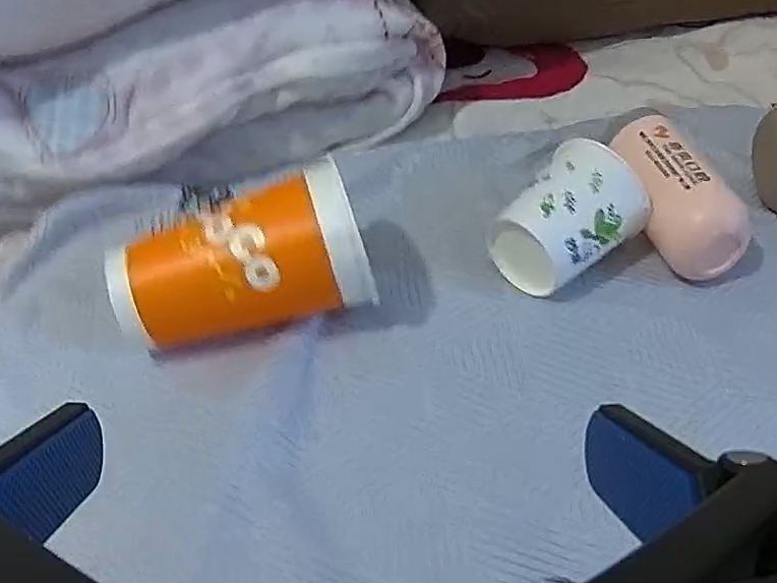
Prompt: If you use the orange cup at x=241, y=263 as a reference, is the pink cup at x=694, y=212 on the left or the right in the photo?
(A) right (B) left
Response: (A)

Prompt: Suppose the fingers open to 200mm. Is the orange cup at x=241, y=263 too wide to slip between them?
(A) Yes (B) No
Response: (B)

